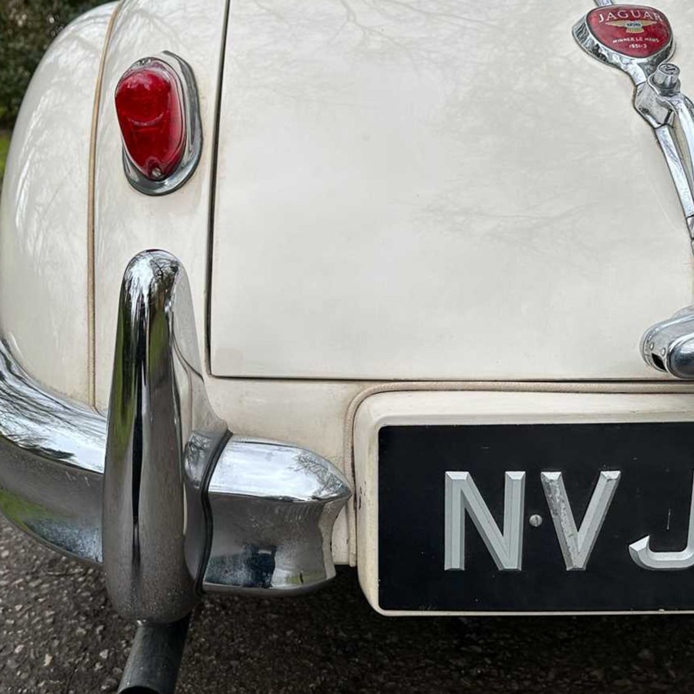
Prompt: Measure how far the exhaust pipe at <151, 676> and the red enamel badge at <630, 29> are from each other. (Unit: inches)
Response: Best guess: 25.5in.

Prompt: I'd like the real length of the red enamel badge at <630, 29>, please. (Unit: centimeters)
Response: About 6.9cm.

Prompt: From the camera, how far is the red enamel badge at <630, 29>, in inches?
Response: It's roughly 42.8in from the lens.

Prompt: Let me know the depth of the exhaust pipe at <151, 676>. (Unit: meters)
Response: I'd estimate 1.035m.

